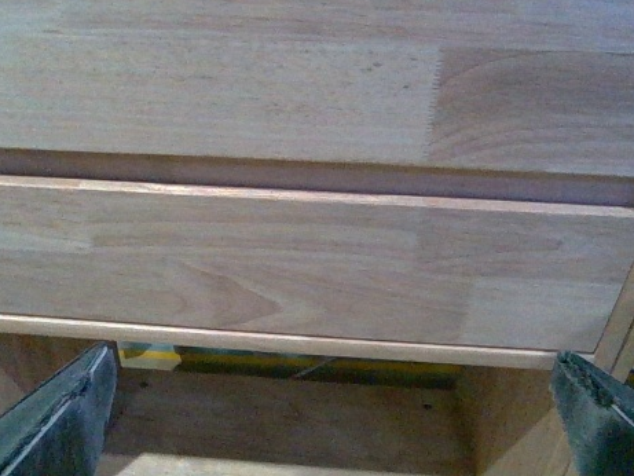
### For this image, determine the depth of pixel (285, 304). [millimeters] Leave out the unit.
447

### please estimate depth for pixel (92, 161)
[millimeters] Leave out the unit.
393

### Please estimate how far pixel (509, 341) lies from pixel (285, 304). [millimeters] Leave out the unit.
189

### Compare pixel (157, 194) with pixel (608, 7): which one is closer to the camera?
pixel (608, 7)

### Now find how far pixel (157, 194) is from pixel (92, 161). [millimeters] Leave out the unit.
53

